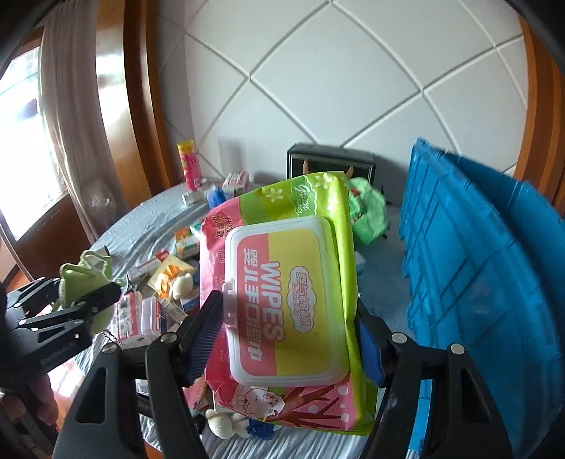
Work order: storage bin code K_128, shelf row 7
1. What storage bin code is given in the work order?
K_128
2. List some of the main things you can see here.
Pack of wipes, blue bin, bed with clutter, small dark screen, curtain, black gripper
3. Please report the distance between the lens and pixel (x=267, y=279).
approx. 105 millimetres
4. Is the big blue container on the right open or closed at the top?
Open at the top
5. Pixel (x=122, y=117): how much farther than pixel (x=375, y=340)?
approx. 633 millimetres
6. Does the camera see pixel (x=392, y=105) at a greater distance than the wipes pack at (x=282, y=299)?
yes
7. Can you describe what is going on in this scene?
A black gripper is holding a colourful pack in front of a bed covered with assorted small items. A tall blue container stands on the right, and a window with a curtain is on the left. Behind the bed is a pale wall panel with a diamond pattern.
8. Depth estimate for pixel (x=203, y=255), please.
approx. 136 millimetres
